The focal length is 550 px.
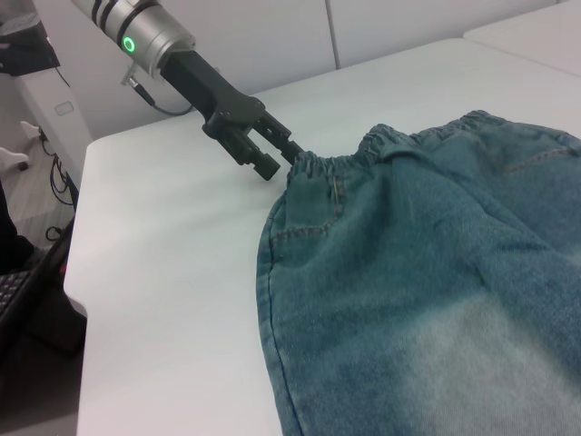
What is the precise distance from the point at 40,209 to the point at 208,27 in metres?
1.878

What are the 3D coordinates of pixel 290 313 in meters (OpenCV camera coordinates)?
(-0.004, 0.063, 0.367)

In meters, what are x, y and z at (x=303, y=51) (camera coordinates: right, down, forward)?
(0.010, -0.249, 0.816)

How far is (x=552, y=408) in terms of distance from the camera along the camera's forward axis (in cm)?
27.3

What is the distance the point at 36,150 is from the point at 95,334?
2.991m

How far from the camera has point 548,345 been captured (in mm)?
298

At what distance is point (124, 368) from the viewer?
371 millimetres

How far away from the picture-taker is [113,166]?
70.7 centimetres

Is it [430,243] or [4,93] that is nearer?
[430,243]

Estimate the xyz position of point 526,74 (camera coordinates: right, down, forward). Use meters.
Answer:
(0.277, -0.175, 0.669)

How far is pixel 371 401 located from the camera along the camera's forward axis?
0.300 metres

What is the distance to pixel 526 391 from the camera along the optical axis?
11.15 inches

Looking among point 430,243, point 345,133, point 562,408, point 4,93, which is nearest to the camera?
point 562,408

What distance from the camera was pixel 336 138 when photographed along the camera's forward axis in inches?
24.71

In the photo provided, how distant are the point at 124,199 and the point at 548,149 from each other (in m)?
0.427

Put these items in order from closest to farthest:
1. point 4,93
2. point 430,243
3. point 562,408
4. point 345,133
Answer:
point 562,408 < point 430,243 < point 345,133 < point 4,93

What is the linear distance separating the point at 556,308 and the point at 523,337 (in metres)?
0.024

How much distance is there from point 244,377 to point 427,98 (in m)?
0.453

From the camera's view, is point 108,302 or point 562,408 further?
point 108,302

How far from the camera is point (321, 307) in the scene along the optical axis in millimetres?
367

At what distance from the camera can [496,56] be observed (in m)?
0.746

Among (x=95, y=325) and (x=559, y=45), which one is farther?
(x=559, y=45)

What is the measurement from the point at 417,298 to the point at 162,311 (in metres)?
0.189
